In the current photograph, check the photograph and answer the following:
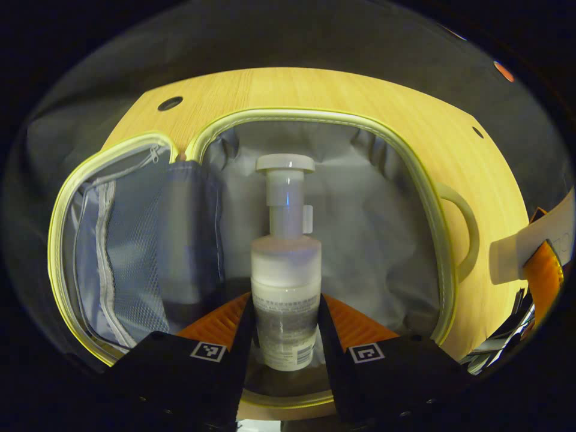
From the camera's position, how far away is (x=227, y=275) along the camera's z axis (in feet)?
0.54

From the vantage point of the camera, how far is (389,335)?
72mm

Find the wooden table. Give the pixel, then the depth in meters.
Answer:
(324, 90), 0.292 meters

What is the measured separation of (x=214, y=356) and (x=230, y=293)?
0.10 metres

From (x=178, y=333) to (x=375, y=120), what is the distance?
252 mm

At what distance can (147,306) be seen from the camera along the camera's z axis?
0.398 ft

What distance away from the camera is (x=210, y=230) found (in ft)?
0.49

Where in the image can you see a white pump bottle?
[286,282]

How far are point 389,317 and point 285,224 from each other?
0.512 ft

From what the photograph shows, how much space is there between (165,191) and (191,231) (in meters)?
0.05

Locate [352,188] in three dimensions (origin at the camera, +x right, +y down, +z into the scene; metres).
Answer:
(0.069, -0.034, 0.196)

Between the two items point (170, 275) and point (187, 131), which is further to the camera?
point (187, 131)

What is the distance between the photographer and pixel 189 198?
13.0 centimetres

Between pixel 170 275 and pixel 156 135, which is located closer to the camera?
pixel 170 275

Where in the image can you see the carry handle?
(473,231)

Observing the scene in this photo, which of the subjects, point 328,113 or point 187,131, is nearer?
point 328,113

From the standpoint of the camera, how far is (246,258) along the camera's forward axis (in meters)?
0.17

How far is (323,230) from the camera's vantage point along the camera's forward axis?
184 millimetres

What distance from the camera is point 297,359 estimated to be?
4.23 inches

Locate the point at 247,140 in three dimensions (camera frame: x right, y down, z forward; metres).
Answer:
(-0.044, -0.093, 0.192)

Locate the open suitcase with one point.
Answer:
(447, 252)

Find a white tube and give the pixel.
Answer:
(528,252)
